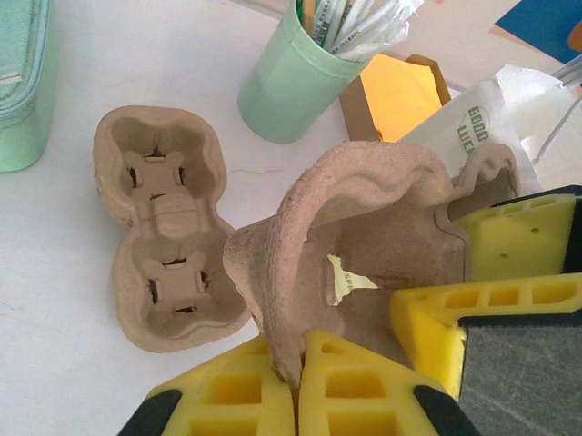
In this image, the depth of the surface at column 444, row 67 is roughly 30.1 in.
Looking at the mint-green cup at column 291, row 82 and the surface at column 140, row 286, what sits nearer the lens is the surface at column 140, row 286.
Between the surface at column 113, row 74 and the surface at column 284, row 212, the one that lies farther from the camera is the surface at column 113, row 74.
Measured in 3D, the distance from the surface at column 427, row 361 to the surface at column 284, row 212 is 2.9 in.
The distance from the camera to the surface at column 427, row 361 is 4.3 in.
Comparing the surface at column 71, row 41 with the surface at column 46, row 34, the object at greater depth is the surface at column 71, row 41.
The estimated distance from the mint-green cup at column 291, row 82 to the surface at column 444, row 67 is 21.0 in.
